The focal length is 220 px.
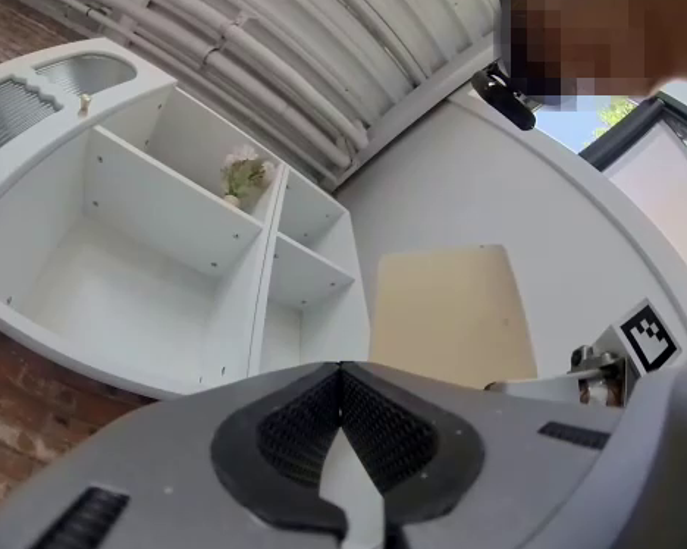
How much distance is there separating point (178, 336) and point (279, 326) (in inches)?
11.36

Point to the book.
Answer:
[449, 313]

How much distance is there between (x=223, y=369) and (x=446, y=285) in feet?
1.177

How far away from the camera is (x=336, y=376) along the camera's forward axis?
10.5 centimetres

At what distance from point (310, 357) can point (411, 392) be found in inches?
23.49

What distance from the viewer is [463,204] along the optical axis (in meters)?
0.891

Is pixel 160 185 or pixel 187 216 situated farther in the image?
pixel 187 216

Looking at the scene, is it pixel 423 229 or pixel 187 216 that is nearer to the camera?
pixel 187 216

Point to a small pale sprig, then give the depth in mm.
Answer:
[247,178], 528 mm

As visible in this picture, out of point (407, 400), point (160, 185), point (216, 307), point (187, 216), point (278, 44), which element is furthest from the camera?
point (278, 44)

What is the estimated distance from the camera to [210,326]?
473 mm

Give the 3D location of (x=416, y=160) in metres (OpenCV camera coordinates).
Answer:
(0.456, -0.696, 1.223)

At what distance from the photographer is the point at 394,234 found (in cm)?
112.8

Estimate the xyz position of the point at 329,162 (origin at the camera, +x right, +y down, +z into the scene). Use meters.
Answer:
(-0.092, -0.743, 1.346)

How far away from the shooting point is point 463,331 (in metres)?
0.203

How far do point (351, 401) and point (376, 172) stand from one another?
1603 mm

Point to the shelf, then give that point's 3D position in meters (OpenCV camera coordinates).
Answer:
(165, 247), at (-0.438, -0.056, 0.453)

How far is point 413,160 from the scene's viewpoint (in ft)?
4.074

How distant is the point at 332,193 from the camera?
5.739 feet

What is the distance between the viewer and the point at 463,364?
7.33 inches
